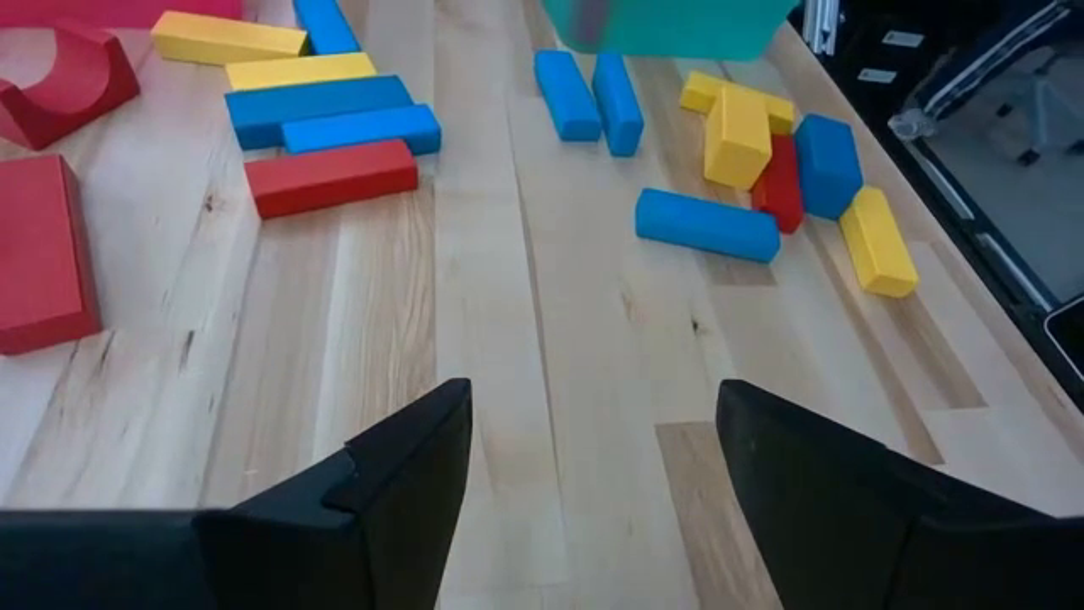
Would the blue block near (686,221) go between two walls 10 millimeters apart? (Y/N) N
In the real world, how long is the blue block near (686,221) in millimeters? 78 millimeters
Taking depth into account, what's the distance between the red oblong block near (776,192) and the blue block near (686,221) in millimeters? 68 millimeters
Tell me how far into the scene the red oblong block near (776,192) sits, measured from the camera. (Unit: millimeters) 312 millimeters
